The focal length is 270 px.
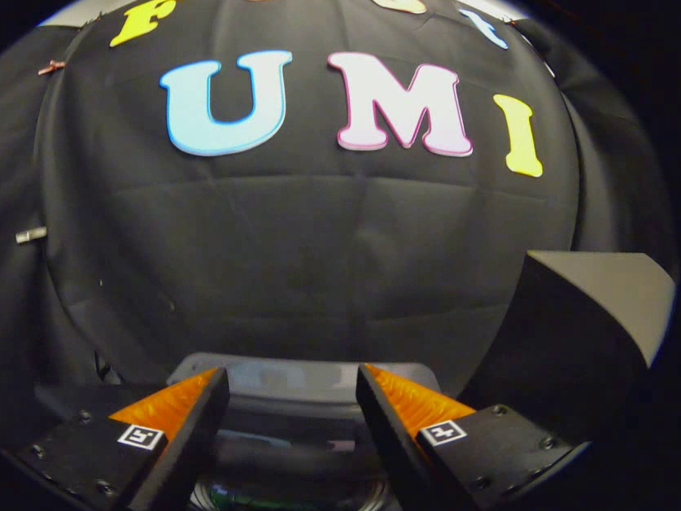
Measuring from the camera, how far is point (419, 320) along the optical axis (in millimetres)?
709

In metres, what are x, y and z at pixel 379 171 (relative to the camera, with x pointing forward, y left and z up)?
(0.570, -0.093, 0.216)

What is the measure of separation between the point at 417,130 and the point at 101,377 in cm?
133.9

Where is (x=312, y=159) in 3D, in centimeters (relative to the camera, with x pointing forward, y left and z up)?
(53.6, 5.2, 23.8)

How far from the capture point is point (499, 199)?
0.639 m

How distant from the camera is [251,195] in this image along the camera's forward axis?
0.536 metres

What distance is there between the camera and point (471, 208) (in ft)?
2.084

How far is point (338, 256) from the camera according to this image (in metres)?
0.615

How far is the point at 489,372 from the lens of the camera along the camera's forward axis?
0.245 meters

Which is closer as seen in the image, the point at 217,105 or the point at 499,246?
the point at 217,105

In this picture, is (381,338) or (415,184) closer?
(415,184)

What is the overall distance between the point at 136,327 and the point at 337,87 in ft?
3.014

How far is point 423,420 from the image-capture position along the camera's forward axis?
0.086 m

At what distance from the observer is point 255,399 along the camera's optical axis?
0.259 meters

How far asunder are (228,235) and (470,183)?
618 mm

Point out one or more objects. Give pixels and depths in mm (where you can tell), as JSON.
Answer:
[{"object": "black cloth wall", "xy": [287, 237], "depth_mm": 579}, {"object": "washing machine", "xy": [295, 440]}, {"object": "grey lid", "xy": [588, 318]}]

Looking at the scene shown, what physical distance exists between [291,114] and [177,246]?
0.433 m

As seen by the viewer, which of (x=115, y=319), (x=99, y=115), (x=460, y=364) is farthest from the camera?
(x=460, y=364)
